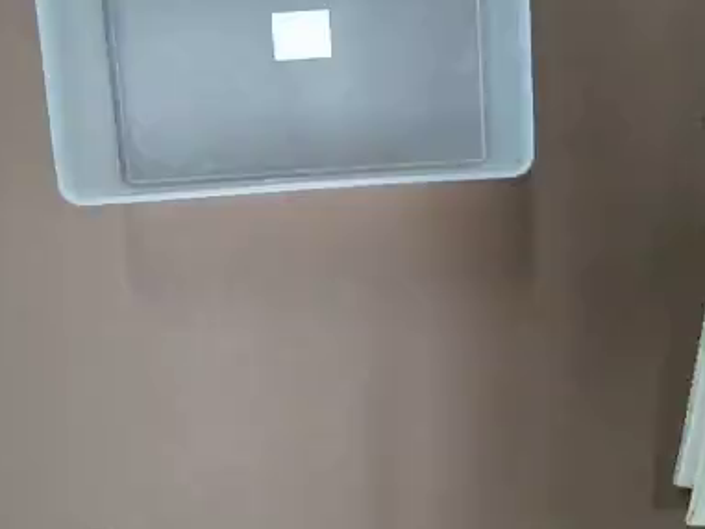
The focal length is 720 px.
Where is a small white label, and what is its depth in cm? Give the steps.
Location: (304, 34)
Edge pixels: (272, 37), (329, 33)
Span in pixels = √((329 - 272)² + (37 - 33)²) = 57 px
Physical span ≈ 4.5 cm
Depth = focal length × physical span / span in pixels = 720 × 4.5 / 57 = 56.8 cm
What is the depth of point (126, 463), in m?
0.617
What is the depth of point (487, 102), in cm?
57.4
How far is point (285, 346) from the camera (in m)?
0.603
